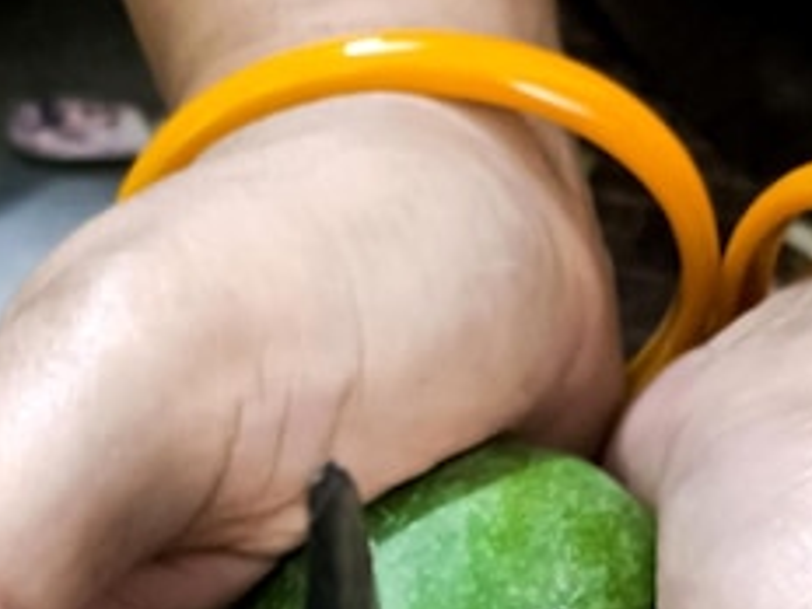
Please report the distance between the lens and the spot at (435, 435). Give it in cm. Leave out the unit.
39.2
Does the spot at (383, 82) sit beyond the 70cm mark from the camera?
No
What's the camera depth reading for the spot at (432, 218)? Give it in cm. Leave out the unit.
39.9
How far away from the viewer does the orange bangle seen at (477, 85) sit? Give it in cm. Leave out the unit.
42.7
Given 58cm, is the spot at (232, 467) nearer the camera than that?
Yes
